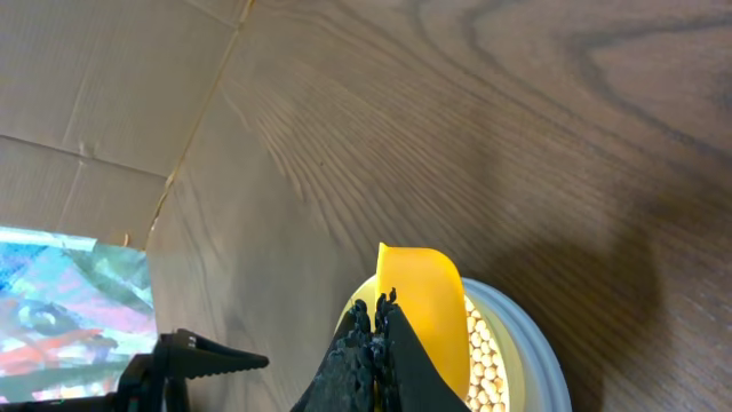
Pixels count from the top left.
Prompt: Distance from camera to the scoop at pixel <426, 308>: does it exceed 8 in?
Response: no

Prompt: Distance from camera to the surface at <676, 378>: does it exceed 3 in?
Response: yes

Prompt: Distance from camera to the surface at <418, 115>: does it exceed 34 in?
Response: no

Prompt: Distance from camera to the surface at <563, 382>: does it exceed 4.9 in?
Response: yes

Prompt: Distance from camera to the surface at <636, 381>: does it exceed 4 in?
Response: yes

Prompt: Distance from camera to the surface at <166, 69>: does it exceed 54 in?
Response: no

